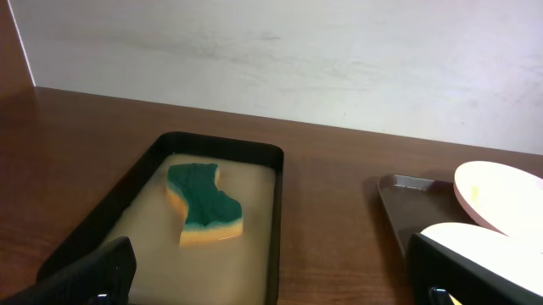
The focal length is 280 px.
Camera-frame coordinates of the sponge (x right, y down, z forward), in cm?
[-6.6, 6.2, 29.6]
